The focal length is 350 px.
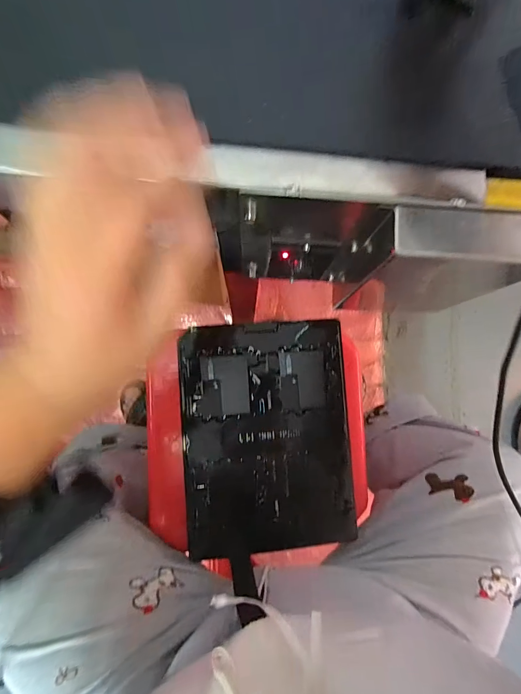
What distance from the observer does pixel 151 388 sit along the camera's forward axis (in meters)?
0.47

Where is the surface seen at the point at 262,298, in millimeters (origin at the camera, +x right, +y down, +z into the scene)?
(10, -130, 969)

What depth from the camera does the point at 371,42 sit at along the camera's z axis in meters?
0.30

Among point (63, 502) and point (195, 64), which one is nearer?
point (63, 502)

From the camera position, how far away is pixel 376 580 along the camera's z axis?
0.36 metres

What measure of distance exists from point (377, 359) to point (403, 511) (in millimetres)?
588

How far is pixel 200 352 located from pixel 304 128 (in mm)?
272

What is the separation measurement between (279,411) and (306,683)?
0.30m

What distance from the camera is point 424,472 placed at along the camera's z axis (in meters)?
0.48

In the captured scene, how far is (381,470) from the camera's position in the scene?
55.8 cm

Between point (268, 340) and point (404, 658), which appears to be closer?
point (404, 658)

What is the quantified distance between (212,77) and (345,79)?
0.12 metres

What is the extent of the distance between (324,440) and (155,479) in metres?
0.23

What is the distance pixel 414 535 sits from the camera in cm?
41.7

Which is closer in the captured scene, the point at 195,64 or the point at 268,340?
the point at 195,64

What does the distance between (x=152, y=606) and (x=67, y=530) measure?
0.770 ft

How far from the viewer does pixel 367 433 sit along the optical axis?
59.9 centimetres

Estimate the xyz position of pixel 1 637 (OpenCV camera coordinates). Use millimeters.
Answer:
(-249, 282, 342)

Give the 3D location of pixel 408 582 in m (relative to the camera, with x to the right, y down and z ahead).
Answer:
(0.166, 0.265, 0.363)

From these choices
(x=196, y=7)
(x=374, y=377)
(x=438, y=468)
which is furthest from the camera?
(x=374, y=377)

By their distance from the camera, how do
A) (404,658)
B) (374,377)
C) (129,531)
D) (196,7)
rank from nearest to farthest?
(404,658) → (196,7) → (129,531) → (374,377)

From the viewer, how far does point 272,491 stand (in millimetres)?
439

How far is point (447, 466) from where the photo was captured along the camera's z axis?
48.0 cm
